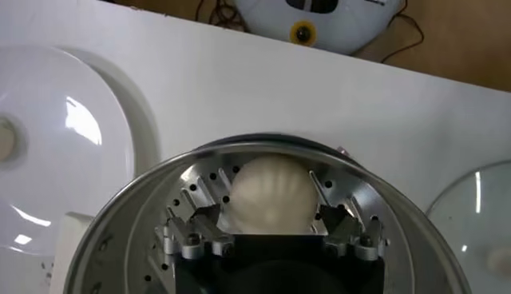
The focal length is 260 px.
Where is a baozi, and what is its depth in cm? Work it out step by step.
Pixel: (270, 196)
Edges: (230, 193), (318, 196)
Span in the image = sqrt((318 - 230)^2 + (196 - 193)^2) = 88 px
Real span ≈ 7.3 cm
Distance = focal length * real span / span in the image = 260 * 7.3 / 88 = 21.6 cm
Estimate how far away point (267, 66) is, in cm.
37.6
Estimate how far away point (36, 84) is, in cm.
39.6
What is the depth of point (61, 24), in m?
0.388
